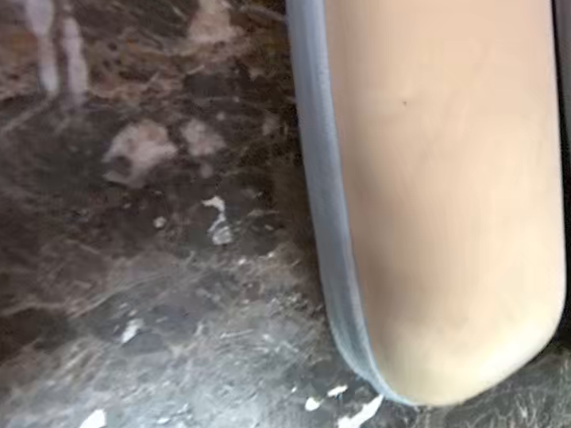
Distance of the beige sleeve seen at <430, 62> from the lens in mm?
About 121 mm
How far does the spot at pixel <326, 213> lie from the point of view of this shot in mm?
About 131 mm
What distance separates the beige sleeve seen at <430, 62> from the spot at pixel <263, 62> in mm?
About 49 mm
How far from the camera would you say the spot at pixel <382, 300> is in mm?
About 128 mm
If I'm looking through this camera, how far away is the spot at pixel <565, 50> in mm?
About 185 mm
